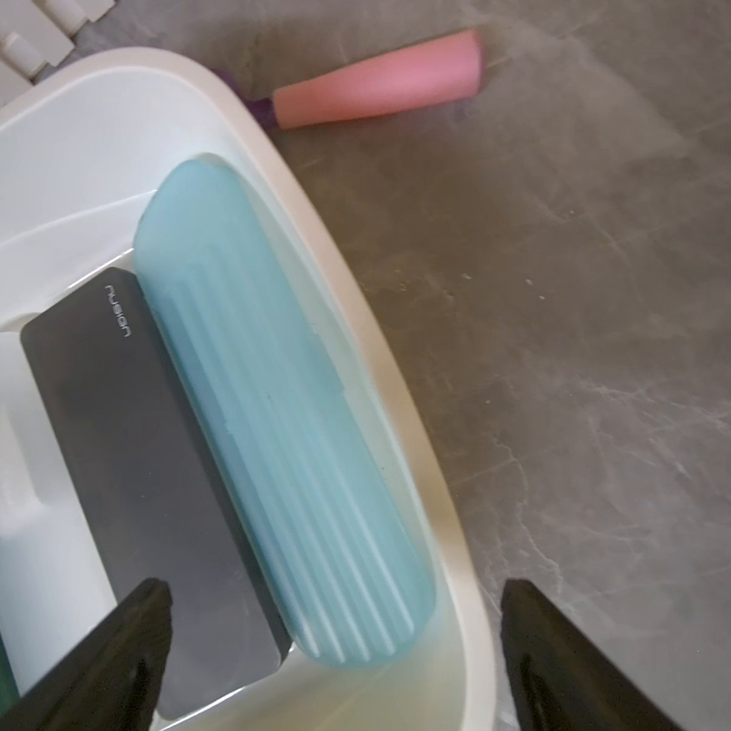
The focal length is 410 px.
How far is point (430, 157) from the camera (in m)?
0.211
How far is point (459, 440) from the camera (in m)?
0.200
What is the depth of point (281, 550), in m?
0.192
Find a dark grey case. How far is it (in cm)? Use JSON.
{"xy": [155, 501], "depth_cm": 20.2}
